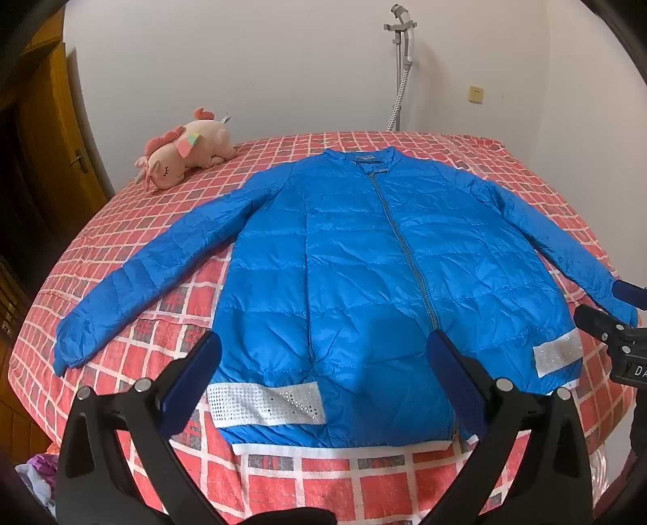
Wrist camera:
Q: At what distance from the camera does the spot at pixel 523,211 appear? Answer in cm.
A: 33.3 cm
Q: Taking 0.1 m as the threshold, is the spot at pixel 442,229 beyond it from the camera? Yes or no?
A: yes
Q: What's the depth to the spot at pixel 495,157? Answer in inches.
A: 24.6 in
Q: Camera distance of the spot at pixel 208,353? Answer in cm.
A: 9.0 cm
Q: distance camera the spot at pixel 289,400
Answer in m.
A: 0.186 m
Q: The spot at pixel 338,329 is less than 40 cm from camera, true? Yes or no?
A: yes
